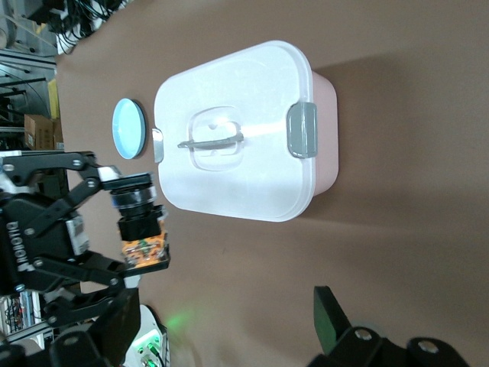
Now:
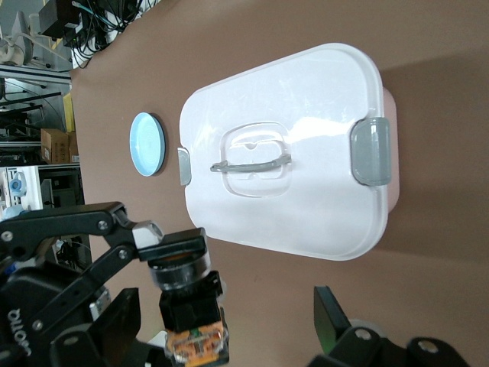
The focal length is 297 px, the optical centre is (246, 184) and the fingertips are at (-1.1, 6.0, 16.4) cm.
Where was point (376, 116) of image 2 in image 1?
[305, 101]
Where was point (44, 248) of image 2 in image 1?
[34, 180]
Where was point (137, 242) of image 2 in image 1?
[101, 177]
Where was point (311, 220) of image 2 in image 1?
[257, 188]
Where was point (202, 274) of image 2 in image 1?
[148, 200]
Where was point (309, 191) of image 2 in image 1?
[257, 164]
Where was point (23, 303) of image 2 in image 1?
[19, 217]
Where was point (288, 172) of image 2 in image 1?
[241, 149]
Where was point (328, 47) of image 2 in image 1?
[272, 43]
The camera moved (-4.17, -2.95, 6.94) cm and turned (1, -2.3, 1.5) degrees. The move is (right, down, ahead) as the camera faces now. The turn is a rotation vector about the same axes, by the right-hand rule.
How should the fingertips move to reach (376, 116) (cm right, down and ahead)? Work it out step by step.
In image 1: (305, 101)
Lens distortion: small
Without the rotation = (305, 101) rotated by (-1, 2.3, -1.5) degrees = (315, 104)
Disparity in x = 315 − 376 = -61 px
Pixels from centre = 315 − 246 = 69 px
Depth = (focal length × move right − pixels from centre × move ahead) ÷ disparity = (297 × (-4.17) − 69 × 6.94) ÷ (-61) = (-1238.49 − 478.86) ÷ (-61) = -1717.35 ÷ (-61) = 28.2 cm
Right of the camera ≈ 12.5 cm
Down from the camera ≈ -6.5 cm
From the fingertips = (right, down, depth) − fingertips = (12.5, -6.5, 28.2) − (-1.1, 6.0, 16.4) = (13.6, -12.5, 11.8) cm
Between the fingers? no
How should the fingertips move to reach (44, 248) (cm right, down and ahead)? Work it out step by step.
In image 1: (34, 180)
Lens distortion: small
Without the rotation = (34, 180) rotated by (-1, 2.3, -1.5) degrees = (52, 190)
Disparity in y = 190 − 248 = -58 px
Pixels from centre = 190 − 184 = 6 px
Depth = (focal length × move down − pixels from centre × move ahead) ÷ disparity = (297 × (-2.95) − 6 × 6.94) ÷ (-58) = (-876.15 − 41.64) ÷ (-58) = -917.79 ÷ (-58) = 15.8 cm
Right of the camera ≈ -10.9 cm
Down from the camera ≈ 3.4 cm
From the fingertips = (right, down, depth) − fingertips = (-10.9, 3.4, 15.8) − (-1.1, 6.0, 16.4) = (-9.8, -2.6, -0.6) cm
Between the fingers? no
